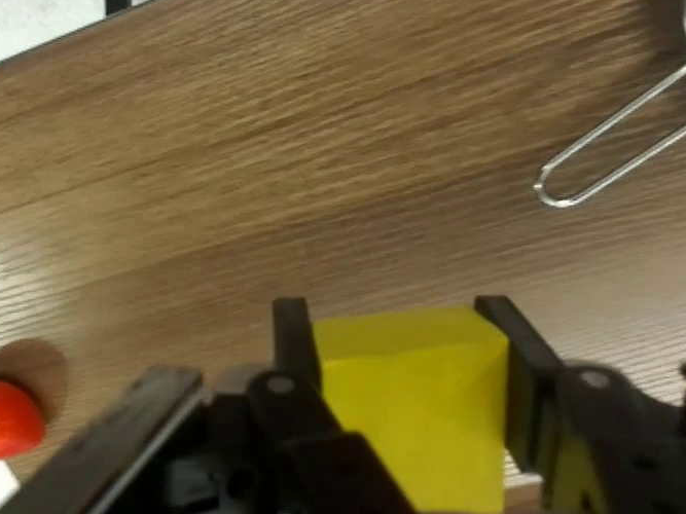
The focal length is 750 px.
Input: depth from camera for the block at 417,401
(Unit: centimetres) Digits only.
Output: 14.1
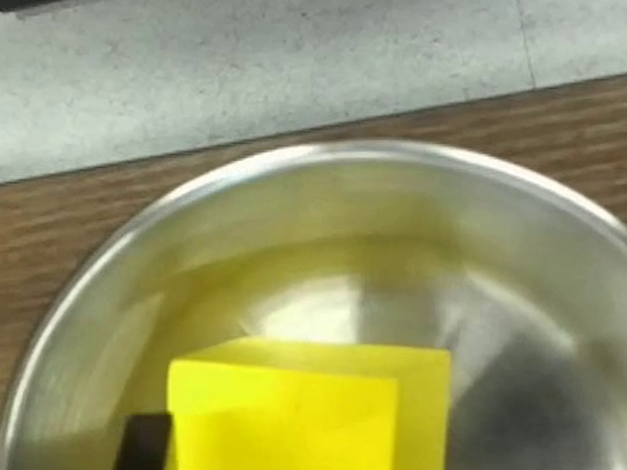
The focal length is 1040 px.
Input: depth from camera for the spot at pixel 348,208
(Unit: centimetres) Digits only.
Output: 18.8
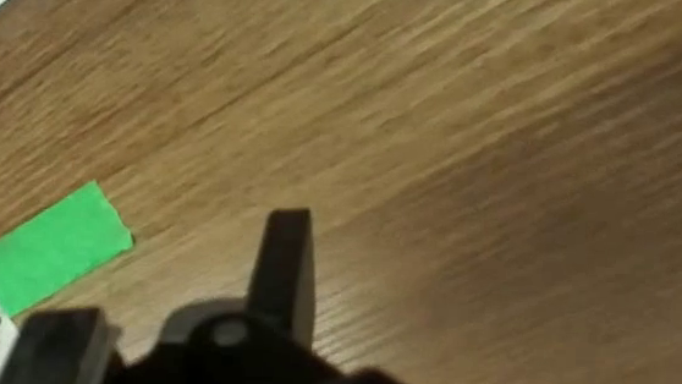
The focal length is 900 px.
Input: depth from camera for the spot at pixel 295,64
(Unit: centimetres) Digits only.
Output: 24.5
